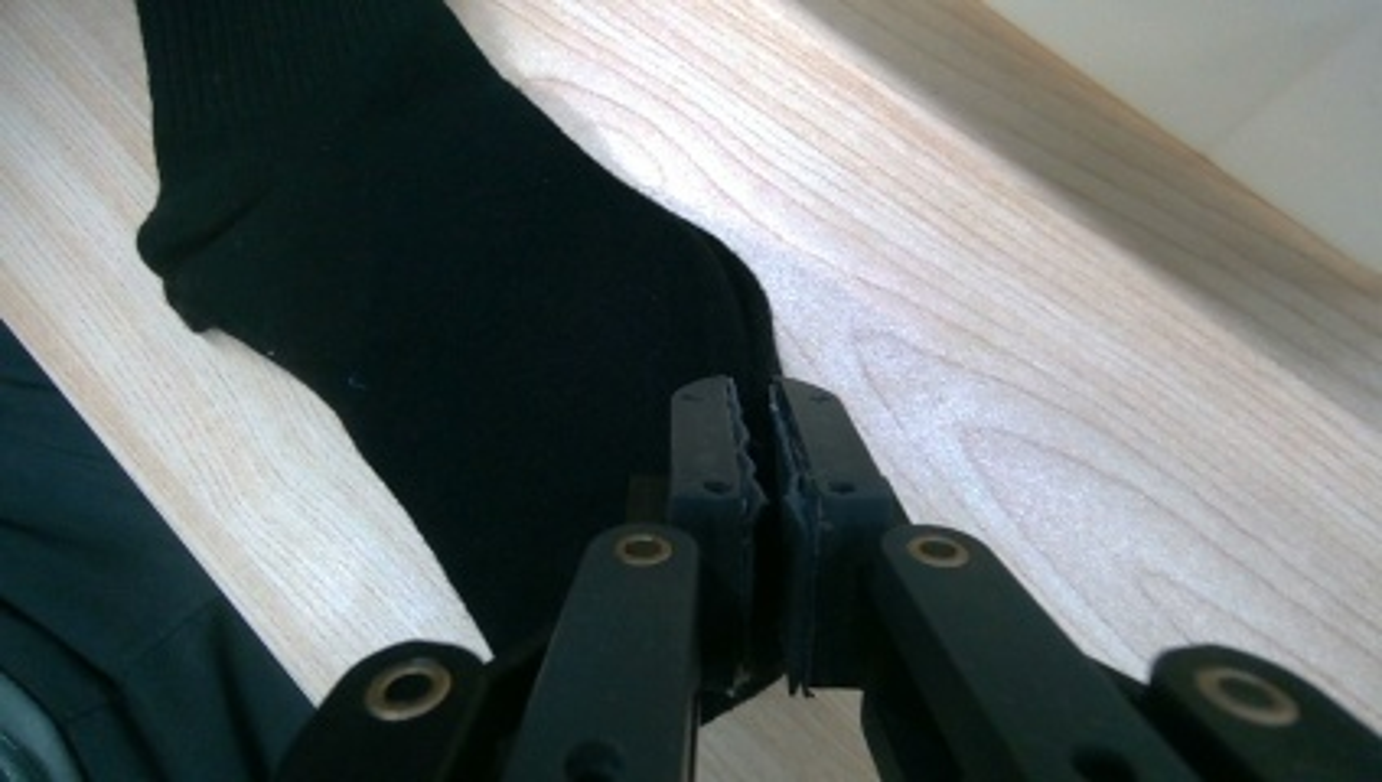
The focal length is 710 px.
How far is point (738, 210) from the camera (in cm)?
15.3
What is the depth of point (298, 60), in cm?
16.8
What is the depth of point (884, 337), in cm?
14.3
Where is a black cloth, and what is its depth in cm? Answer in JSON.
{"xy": [132, 650], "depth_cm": 22.6}
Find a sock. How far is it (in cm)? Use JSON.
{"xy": [389, 232], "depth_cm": 15.7}
